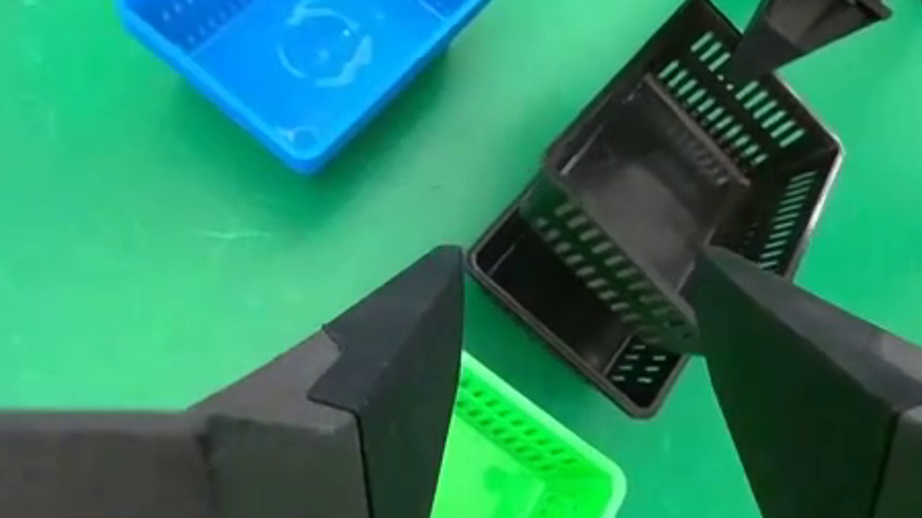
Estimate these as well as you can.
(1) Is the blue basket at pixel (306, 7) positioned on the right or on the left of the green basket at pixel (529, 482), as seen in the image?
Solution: Left
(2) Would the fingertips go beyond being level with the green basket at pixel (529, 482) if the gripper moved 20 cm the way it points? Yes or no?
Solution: Yes
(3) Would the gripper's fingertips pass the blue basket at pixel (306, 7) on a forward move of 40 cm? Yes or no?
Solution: Yes
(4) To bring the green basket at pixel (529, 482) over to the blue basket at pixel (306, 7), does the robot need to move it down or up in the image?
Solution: Up
